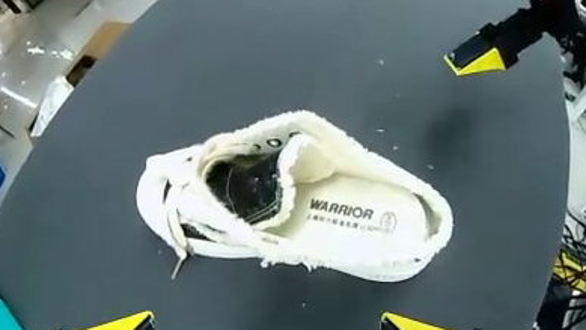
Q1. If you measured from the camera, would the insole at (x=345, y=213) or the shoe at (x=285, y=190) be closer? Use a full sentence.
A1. Comparing the insole at (x=345, y=213) and the shoe at (x=285, y=190), the smaller distance from the camera belongs to the shoe.

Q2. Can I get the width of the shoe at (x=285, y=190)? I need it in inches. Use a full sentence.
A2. Measured across, the shoe at (x=285, y=190) comes to 3.6in.

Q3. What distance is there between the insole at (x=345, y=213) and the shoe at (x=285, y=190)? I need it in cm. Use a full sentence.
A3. Between the insole at (x=345, y=213) and the shoe at (x=285, y=190), the distance is 9.0cm.

